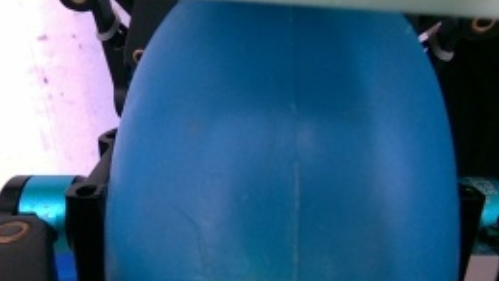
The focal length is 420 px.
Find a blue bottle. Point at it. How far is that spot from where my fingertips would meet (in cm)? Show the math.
Where the fingertips would meet: pixel (253, 177), depth ≈ 11.4 cm
Blue bottle: pixel (284, 203), depth ≈ 6.1 cm
Forward = object depth − fingertip depth = 6.1 − 11.4 = -5.3 cm
Right of the fingertips ≈ 0.0 cm
Down from the fingertips ≈ 0.0 cm
Total distance = √(forward² + right² + down²) = √((-5.3)² + 0.0² + 0.0²) = 5.3 cm
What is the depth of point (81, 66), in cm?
31.5
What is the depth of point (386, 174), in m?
0.061
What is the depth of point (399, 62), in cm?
6.7
